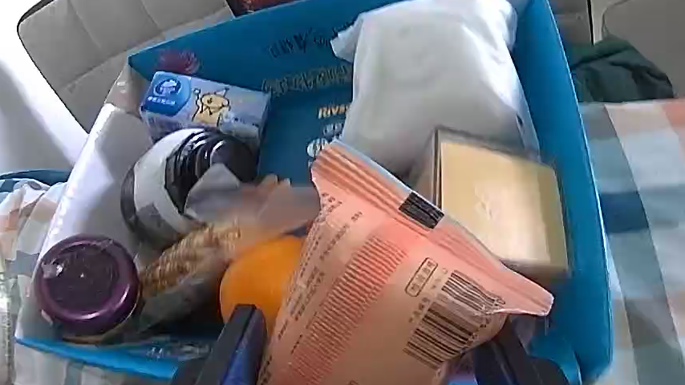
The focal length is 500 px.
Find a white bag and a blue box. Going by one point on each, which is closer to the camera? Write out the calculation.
White bag: pixel (435, 68), depth ≈ 23.7 cm
Blue box: pixel (580, 156), depth ≈ 19.9 cm
Comparison: 19.9 < 23.7
Answer: blue box
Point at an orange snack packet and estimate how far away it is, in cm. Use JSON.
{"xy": [379, 325], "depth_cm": 9.9}
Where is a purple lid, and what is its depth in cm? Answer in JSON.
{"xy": [87, 285], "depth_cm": 26.2}
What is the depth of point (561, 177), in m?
0.210
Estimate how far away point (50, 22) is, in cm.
65.8
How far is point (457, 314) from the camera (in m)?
0.098
